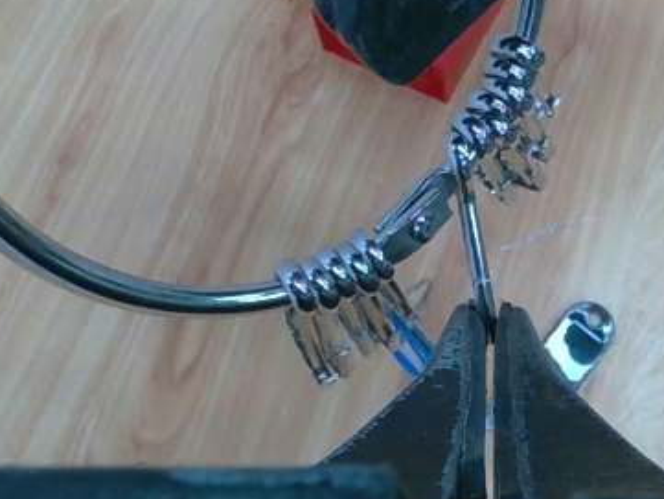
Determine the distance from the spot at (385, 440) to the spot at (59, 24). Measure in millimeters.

355 mm

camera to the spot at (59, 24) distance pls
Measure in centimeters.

39.5 cm

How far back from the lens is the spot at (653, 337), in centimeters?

30.7 cm

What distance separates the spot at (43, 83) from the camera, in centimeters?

38.6 cm

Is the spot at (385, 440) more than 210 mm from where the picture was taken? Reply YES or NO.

NO

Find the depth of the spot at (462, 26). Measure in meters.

0.103 m

